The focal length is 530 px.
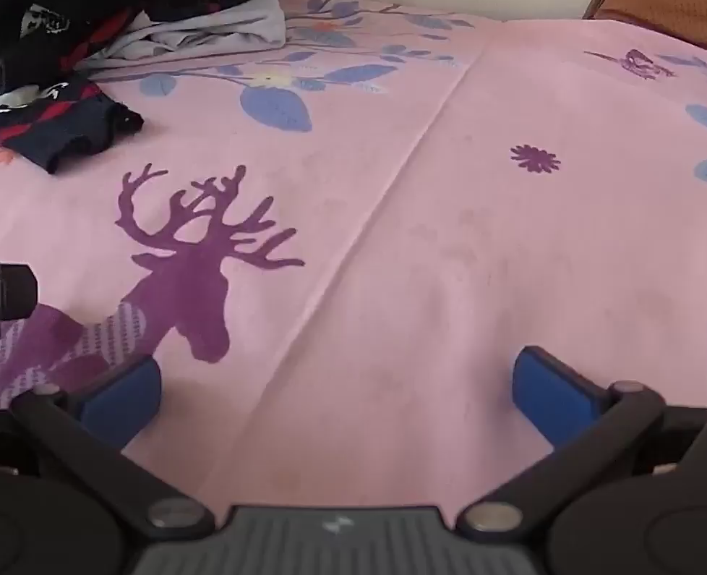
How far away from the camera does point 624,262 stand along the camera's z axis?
181mm

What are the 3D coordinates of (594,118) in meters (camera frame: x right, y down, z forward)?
(0.141, -0.096, 0.283)

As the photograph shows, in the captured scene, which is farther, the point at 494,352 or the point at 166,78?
the point at 166,78

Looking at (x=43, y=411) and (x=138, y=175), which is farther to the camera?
(x=138, y=175)

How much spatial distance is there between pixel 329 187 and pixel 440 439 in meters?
0.125

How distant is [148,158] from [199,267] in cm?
9.6

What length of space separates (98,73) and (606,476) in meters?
0.373

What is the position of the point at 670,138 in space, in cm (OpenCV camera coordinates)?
(18.3, -8.1, 26.5)

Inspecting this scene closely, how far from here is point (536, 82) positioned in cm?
32.3

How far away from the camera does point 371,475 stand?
12.0cm

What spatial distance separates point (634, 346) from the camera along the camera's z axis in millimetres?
150

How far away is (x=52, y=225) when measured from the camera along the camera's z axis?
19.9 centimetres

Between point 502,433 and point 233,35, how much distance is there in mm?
334

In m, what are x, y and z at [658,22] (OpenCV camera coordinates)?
(0.237, -0.197, 0.332)

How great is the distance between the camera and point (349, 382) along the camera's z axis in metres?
0.142

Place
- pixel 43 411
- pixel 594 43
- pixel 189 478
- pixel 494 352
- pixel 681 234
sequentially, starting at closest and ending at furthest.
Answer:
pixel 43 411 → pixel 189 478 → pixel 494 352 → pixel 681 234 → pixel 594 43

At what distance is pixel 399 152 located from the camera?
247 millimetres

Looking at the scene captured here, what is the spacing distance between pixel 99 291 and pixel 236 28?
0.263 meters

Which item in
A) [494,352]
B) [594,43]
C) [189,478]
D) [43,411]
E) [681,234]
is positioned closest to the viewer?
[43,411]

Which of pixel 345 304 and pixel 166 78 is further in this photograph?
pixel 166 78

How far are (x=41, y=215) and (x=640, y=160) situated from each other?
28.5cm

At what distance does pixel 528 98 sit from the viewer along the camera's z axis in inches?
11.92

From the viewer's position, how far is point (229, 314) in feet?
0.529
